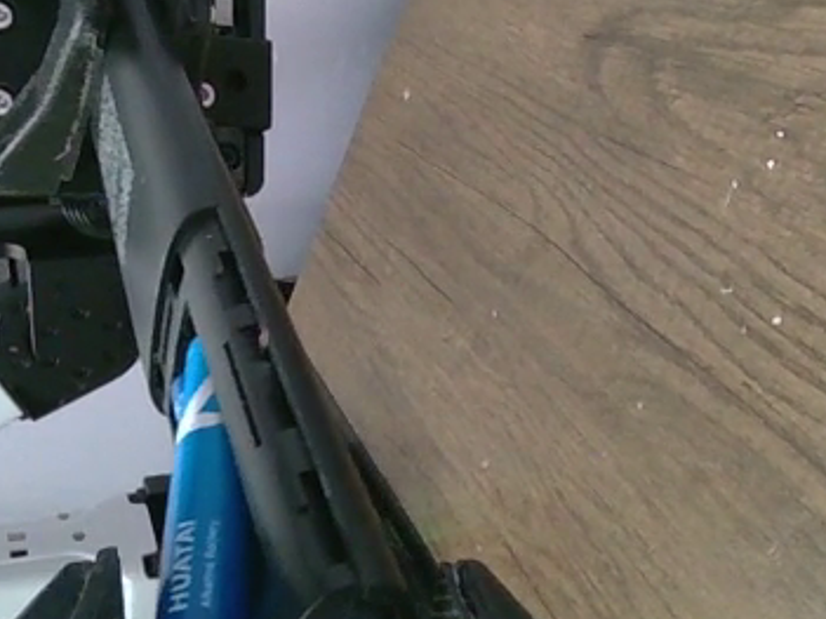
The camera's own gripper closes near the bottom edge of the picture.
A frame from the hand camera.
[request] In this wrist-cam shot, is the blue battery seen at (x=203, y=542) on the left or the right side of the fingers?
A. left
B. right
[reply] A.
